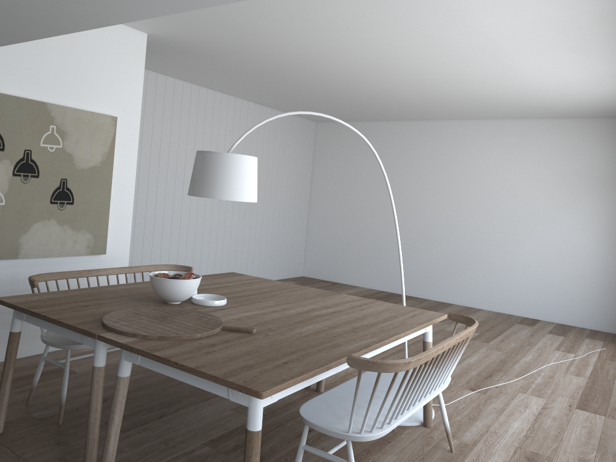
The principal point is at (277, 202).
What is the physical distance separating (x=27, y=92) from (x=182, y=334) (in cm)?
264

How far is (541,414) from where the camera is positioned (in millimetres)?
3904

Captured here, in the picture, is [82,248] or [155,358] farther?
[82,248]

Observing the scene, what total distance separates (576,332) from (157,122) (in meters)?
6.00

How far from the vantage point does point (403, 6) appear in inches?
148

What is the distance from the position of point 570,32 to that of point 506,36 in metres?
0.45

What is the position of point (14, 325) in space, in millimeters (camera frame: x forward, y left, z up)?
(2937, 1449, -678)

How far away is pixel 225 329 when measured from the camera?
2641 millimetres

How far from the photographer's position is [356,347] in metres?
2.54

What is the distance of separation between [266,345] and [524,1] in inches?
110

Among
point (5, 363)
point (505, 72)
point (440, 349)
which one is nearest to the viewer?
point (440, 349)

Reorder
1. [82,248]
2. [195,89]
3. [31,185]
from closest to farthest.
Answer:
[31,185]
[82,248]
[195,89]

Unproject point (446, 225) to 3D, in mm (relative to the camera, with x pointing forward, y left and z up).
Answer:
(8292, -2643, -365)

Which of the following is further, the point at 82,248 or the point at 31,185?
the point at 82,248

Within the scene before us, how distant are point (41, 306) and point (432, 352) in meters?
2.00

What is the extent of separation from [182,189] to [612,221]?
572cm

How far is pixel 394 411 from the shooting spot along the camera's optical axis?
237 cm

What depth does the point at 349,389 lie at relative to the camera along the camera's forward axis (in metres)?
2.79

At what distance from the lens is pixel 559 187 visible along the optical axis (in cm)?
741

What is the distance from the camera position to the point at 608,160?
23.2 ft

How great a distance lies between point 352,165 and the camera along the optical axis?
9.28 meters

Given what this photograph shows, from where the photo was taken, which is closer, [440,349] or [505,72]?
[440,349]

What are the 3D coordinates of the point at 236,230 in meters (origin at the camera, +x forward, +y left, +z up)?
(8.13, 0.62, -0.43)
